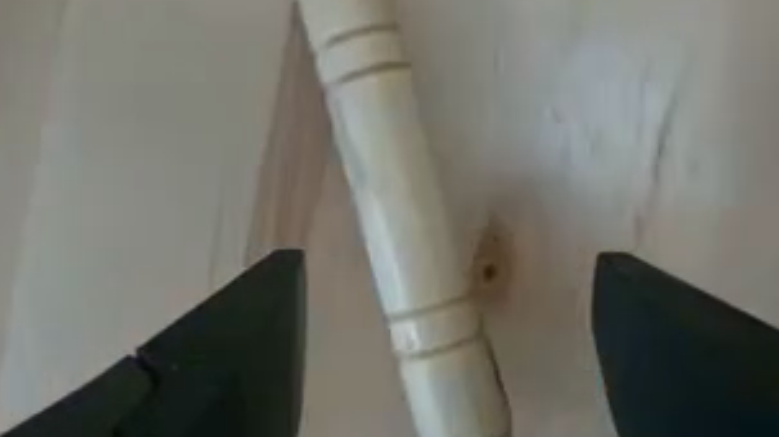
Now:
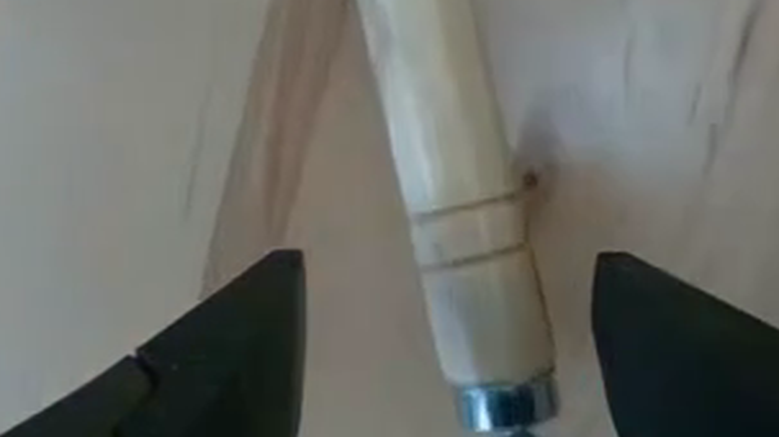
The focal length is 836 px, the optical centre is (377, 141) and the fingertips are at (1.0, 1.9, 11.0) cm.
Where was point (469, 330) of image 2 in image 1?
[438, 407]
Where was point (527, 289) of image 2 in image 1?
[484, 372]
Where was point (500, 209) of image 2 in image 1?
[457, 308]
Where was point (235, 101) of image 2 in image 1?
[241, 218]
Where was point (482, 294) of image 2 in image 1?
[447, 377]
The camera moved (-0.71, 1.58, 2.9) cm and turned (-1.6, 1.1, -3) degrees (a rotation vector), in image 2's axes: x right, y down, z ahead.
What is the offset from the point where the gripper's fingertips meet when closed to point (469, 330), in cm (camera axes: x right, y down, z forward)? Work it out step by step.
Match in image 1: (438, 407)
Lens distortion: small
Corrected for the turn = (438, 407) rotated by (1.6, -1.1, 3) degrees = (408, 384)
Parallax in x = 408 - 469 = -61 px
Pixels from centre = 408 - 377 = 31 px
Depth = (focal length × move right - pixels from centre × move ahead) / parallax = (836 × (-0.71) - 31 × 2.9) / (-61) = (-593.56 - 89.9) / (-61) = -683.46 / (-61) = 11.2 cm
Right of the camera = (x - centre x) × depth / focal length = (469 - 377) × 11.2 / 836 = 1.2 cm
Down from the camera = (y - centre y) × depth / focal length = (330 - 141) × 11.2 / 836 = 2.5 cm
From the fingertips = (right, down, depth) - fingertips = (1.2, 2.5, 11.2) - (1.0, 1.9, 11.0) = (0.2, 0.6, 0.2) cm
Between the fingers? yes
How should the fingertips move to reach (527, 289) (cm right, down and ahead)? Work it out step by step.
Match in image 1: (484, 372)
Lens distortion: small
Corrected for the turn = (484, 372) rotated by (1.6, -1.1, 3) degrees = (456, 351)
Parallax in x = 456 - 527 = -71 px
Pixels from centre = 456 - 377 = 79 px
Depth = (focal length × move right - pixels from centre × move ahead) / parallax = (836 × (-0.71) - 79 × 2.9) / (-71) = (-593.56 - 229.1) / (-71) = -822.66 / (-71) = 11.6 cm
Right of the camera = (x - centre x) × depth / focal length = (527 - 377) × 11.6 / 836 = 2.1 cm
Down from the camera = (y - centre y) × depth / focal length = (289 - 141) × 11.6 / 836 = 2.1 cm
From the fingertips = (right, down, depth) - fingertips = (2.1, 2.1, 11.6) - (1.0, 1.9, 11.0) = (1.1, 0.2, 0.6) cm
Between the fingers? maybe
